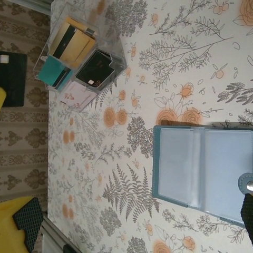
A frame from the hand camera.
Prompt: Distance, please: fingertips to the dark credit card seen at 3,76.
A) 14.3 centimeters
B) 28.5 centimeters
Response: B

